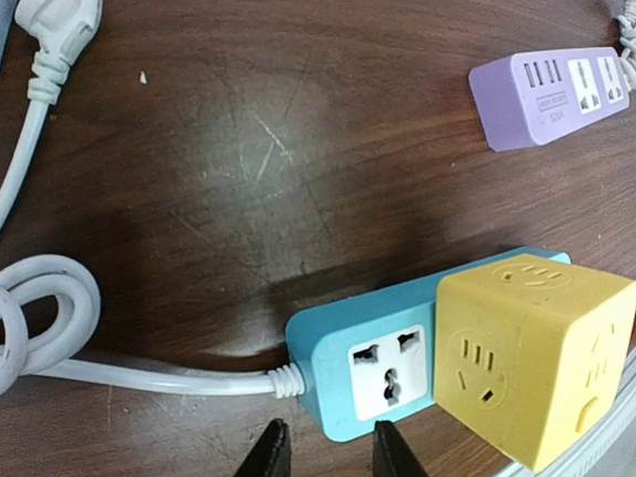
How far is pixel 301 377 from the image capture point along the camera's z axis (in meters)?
0.137

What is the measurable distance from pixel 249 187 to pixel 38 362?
10.0cm

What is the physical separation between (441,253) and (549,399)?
0.100 m

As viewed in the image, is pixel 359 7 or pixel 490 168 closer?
pixel 359 7

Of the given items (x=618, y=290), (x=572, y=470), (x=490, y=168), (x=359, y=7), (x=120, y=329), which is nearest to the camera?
(x=618, y=290)

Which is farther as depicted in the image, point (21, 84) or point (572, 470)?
point (572, 470)

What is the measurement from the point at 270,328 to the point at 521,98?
6.25 inches

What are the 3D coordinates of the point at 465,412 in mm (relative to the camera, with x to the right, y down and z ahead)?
(56, 66, 123)

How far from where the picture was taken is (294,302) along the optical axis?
0.500ft

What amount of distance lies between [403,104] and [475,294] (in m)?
0.095

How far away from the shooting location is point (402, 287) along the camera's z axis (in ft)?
0.512

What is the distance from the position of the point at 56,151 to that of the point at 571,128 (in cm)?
25.2

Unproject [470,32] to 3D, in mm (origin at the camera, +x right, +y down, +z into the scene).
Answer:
(87, -119, 177)

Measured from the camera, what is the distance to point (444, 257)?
179mm

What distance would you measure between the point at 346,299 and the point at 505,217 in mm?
112

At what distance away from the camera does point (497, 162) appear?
0.189 m

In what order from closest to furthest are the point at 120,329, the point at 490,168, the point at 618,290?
1. the point at 618,290
2. the point at 120,329
3. the point at 490,168

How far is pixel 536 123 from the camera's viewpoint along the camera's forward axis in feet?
0.517

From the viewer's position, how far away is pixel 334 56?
15.0 cm

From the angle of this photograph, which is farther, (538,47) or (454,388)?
(538,47)

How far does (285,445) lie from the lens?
8.2 cm

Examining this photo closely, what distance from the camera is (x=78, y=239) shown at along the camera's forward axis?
120 millimetres

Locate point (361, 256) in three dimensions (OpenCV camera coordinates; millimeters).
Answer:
(19, 8, 162)
